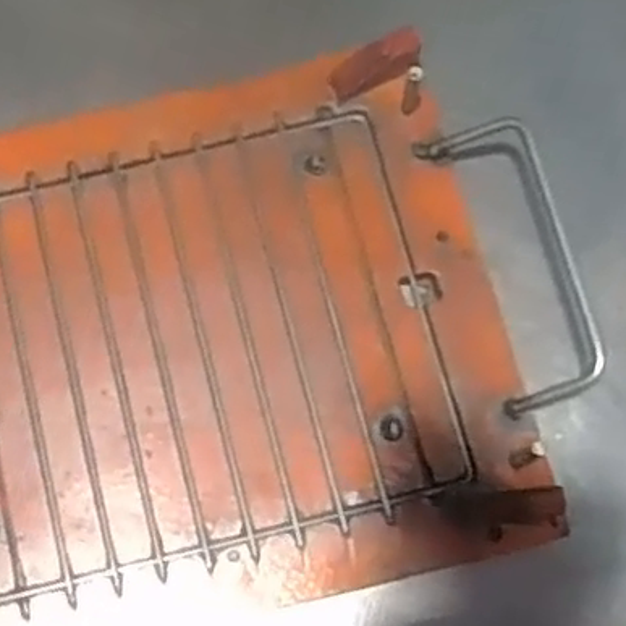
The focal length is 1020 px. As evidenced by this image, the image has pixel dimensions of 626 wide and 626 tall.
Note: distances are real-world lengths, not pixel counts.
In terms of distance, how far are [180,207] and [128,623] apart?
18.9cm

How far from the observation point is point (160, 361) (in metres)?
0.46

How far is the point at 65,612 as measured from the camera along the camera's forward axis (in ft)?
1.39

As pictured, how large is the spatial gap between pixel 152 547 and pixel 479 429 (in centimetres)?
15.2

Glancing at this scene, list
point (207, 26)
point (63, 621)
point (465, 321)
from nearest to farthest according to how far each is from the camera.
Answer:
point (63, 621)
point (465, 321)
point (207, 26)

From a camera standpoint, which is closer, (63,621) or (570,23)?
(63,621)

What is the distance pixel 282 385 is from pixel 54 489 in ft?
0.36

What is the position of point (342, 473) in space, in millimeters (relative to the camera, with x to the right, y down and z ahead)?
(12, 70, 445)

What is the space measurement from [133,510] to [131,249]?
11.9 cm

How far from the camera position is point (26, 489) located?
436mm

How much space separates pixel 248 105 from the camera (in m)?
0.49

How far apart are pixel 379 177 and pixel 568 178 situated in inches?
3.51

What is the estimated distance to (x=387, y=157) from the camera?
0.49 metres

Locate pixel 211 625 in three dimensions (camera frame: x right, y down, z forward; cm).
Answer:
(-4.4, 13.4, 43.1)

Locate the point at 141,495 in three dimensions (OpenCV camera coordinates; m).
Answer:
(-0.075, 0.080, 0.439)

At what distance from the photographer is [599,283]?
485mm

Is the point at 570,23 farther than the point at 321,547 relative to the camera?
Yes

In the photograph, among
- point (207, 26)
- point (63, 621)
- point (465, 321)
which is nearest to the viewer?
point (63, 621)

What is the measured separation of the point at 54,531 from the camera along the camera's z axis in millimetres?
432

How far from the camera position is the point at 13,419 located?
444mm

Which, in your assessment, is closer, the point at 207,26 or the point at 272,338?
the point at 272,338

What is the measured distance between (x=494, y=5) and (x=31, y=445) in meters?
0.31

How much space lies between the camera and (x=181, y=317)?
464mm
